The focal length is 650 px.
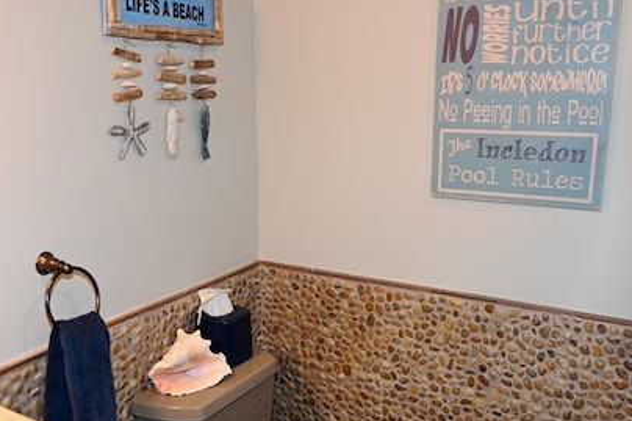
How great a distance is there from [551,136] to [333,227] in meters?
0.75

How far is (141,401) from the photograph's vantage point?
181cm

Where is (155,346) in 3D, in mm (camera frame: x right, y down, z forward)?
(-482, 409, 1916)

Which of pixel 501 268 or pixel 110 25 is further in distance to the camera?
pixel 501 268

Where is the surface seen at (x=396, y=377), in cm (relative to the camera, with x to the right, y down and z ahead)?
(27, 56, 216)

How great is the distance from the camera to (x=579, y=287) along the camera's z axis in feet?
6.07

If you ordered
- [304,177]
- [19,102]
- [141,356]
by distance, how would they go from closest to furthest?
[19,102], [141,356], [304,177]

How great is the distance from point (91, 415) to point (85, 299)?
31 centimetres

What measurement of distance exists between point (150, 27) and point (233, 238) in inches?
30.6

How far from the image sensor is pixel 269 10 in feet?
7.23

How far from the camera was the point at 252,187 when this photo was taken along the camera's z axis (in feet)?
7.57

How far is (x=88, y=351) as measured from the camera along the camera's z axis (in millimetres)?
1566

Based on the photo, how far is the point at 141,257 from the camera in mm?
1853

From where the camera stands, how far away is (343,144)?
2150 mm

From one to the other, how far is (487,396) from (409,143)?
817 mm

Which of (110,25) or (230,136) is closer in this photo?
(110,25)

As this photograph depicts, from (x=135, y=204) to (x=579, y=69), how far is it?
1.25m

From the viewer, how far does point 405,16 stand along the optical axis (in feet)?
6.52

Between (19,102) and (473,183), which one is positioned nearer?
(19,102)

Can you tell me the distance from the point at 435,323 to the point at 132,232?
3.20ft

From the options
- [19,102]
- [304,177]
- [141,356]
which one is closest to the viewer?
[19,102]

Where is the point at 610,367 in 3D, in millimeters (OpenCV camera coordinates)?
(816, 435, 1823)

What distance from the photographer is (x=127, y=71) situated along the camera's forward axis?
172 centimetres
